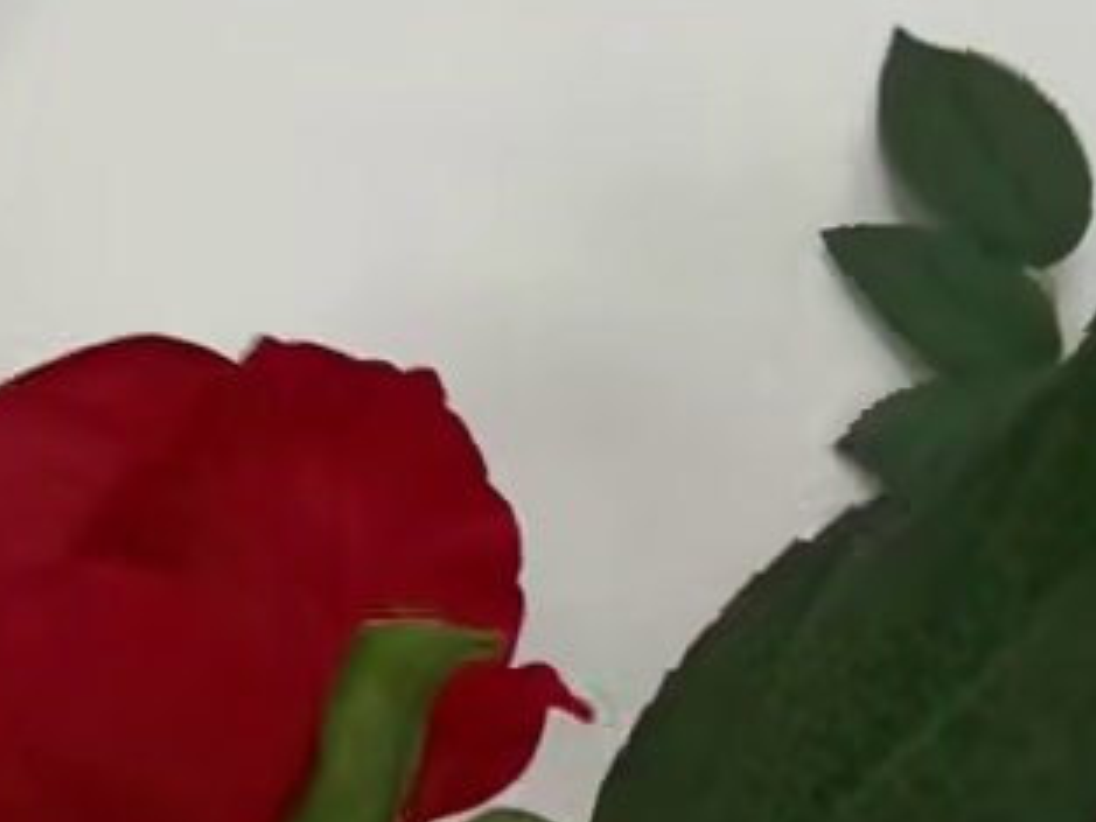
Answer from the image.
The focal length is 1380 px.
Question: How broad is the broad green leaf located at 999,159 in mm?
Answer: 60 mm.

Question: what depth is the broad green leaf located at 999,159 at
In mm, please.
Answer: 325 mm.

